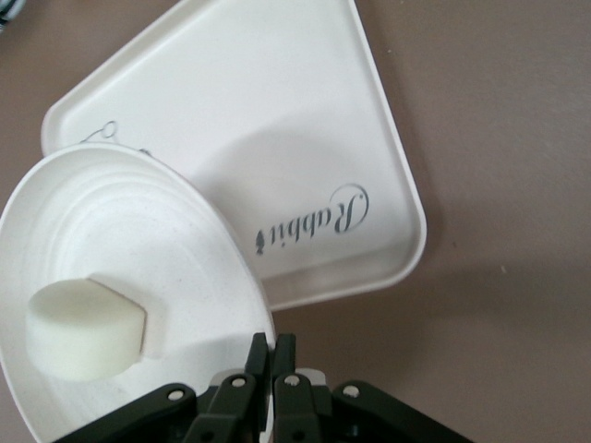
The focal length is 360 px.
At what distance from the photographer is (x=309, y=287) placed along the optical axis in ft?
0.765

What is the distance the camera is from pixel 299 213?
23.1 centimetres

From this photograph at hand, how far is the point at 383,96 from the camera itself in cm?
19.9

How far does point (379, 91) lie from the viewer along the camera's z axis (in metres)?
0.200

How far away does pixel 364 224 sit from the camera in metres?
0.213

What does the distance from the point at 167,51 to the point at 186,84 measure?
0.032 m

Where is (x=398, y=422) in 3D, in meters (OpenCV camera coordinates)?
(0.027, 0.053, 0.095)

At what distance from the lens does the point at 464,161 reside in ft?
0.618

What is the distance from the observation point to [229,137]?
0.815 feet

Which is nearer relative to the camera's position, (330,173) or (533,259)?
(533,259)

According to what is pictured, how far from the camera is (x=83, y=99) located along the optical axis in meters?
0.312

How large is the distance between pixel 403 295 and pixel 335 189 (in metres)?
0.075

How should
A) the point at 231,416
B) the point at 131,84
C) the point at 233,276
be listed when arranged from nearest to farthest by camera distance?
the point at 231,416 → the point at 233,276 → the point at 131,84

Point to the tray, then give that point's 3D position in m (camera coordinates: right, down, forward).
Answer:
[277,129], at (-0.013, -0.060, 0.231)

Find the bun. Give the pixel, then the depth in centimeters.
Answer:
(83, 329), 18.0 centimeters

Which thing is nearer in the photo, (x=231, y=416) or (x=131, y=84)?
(x=231, y=416)

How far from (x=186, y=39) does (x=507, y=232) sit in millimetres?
244

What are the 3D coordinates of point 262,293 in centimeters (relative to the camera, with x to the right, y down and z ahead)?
(-1.5, 3.0, 15.2)

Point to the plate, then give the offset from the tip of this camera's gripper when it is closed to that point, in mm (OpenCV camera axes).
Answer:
(121,232), offset (-83, -55, 25)

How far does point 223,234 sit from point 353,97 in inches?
4.46
